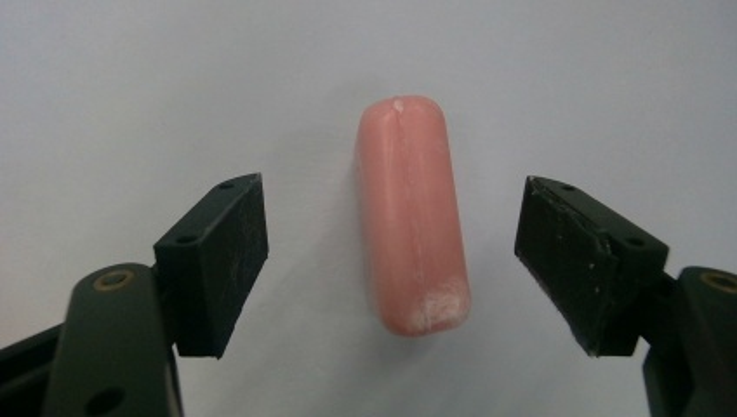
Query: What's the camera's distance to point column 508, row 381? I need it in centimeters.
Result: 16.4 centimeters
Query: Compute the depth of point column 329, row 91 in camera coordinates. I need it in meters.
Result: 0.178 meters
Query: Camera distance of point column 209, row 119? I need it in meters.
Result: 0.172 meters
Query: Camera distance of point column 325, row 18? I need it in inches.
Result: 7.2 inches
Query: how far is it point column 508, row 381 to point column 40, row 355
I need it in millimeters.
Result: 162 millimeters
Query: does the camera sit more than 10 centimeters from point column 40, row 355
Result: no
